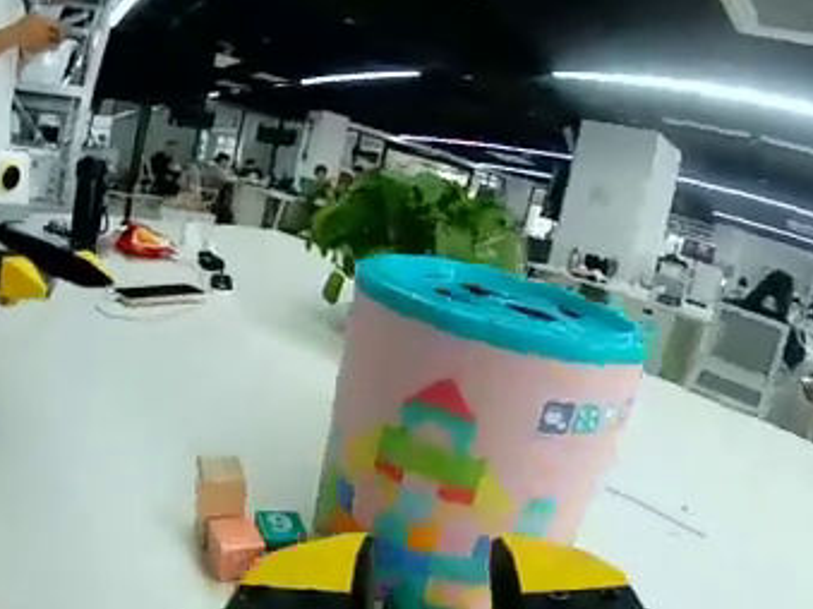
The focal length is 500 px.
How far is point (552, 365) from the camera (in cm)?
24.2
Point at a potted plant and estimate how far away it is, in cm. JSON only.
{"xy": [387, 212], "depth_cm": 74.2}
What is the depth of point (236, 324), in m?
0.770
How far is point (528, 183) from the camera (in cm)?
588.0
